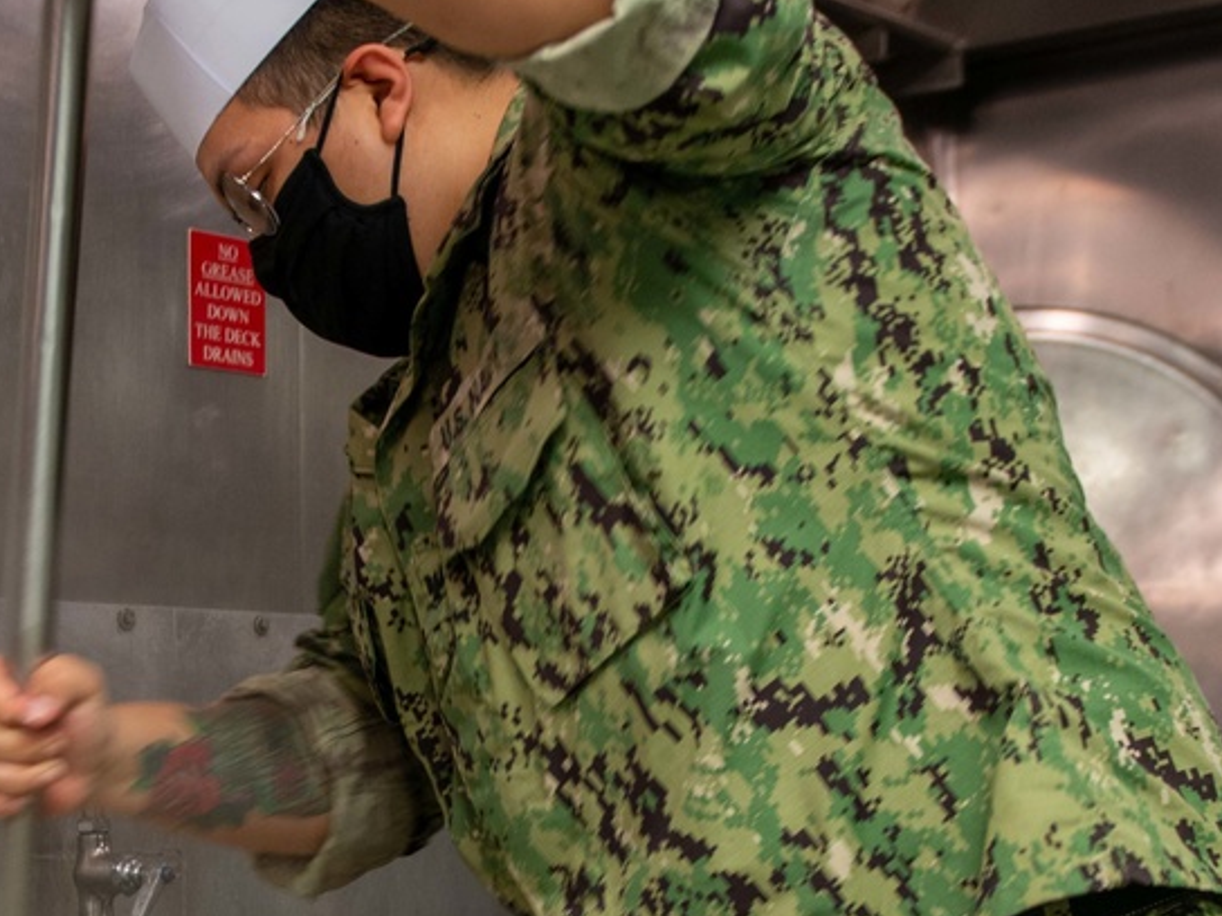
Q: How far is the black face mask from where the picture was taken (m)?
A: Measured from the camera, the black face mask is 1.94 meters away.
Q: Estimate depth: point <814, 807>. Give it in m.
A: The depth of point <814, 807> is 1.69 meters.
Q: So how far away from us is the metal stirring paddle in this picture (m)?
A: Seen from the camera, the metal stirring paddle lies at a depth of 1.78 meters.
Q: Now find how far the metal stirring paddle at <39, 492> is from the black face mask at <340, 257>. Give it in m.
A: The real-world distance between the black face mask at <340, 257> and the metal stirring paddle at <39, 492> is approximately 0.27 meters.
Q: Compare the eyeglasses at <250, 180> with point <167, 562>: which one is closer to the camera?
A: Checking the eyeglasses at <250, 180> against point <167, 562>, the one with less depth is the eyeglasses at <250, 180>.
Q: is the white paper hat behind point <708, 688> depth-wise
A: Yes
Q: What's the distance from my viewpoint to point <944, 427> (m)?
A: The depth at point <944, 427> is 1.72 meters.
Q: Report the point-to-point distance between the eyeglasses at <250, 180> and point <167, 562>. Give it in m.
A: The vector from the eyeglasses at <250, 180> to point <167, 562> has a length of 0.82 meters.
